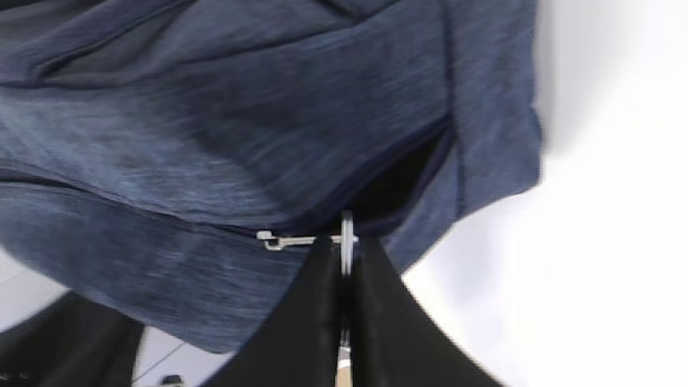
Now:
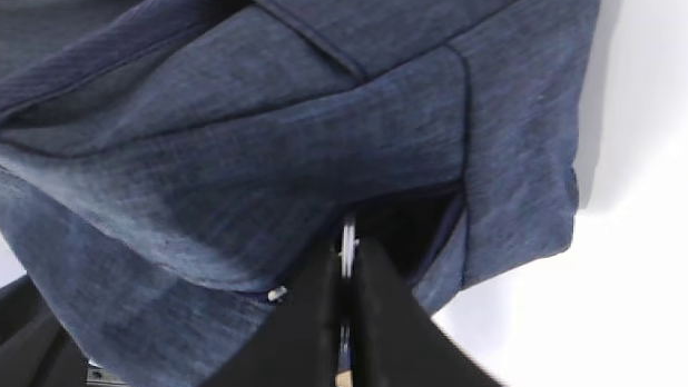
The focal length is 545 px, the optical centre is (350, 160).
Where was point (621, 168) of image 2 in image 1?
[579, 100]
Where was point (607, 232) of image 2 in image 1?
[573, 163]
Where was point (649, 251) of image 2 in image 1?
[612, 172]
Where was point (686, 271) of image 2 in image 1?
[647, 184]
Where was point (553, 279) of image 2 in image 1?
[529, 218]
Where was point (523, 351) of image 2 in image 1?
[509, 294]
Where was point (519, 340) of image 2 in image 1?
[504, 284]
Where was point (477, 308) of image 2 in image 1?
[461, 262]
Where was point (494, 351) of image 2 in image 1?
[482, 300]
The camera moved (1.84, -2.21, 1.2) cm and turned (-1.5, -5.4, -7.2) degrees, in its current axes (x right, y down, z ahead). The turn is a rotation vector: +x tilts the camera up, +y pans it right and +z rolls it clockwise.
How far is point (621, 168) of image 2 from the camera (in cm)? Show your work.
Same point in image 1: (579, 100)
Lens distortion: small
With the camera's turn undone = (579, 100) rotated by (1.5, 5.4, 7.2) degrees = (650, 116)
Disparity in y = 116 - 168 = -52 px
Pixels from centre = 116 - 160 = -44 px
Depth = (focal length * move down - pixels from centre * move ahead) / disparity = (545 * (-2.21) - (-44) * 1.2) / (-52) = (-1204.45 - (-52.8)) / (-52) = -1151.65 / (-52) = 22.1 cm
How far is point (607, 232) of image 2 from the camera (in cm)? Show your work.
Same point in image 1: (573, 163)
Lens distortion: small
With the camera's turn undone = (573, 163) rotated by (1.5, 5.4, 7.2) degrees = (634, 181)
Disparity in y = 181 - 232 = -51 px
Pixels from centre = 181 - 160 = 21 px
Depth = (focal length * move down - pixels from centre * move ahead) / disparity = (545 * (-2.21) - 21 * 1.2) / (-51) = (-1204.45 - 25.2) / (-51) = -1229.65 / (-51) = 24.1 cm
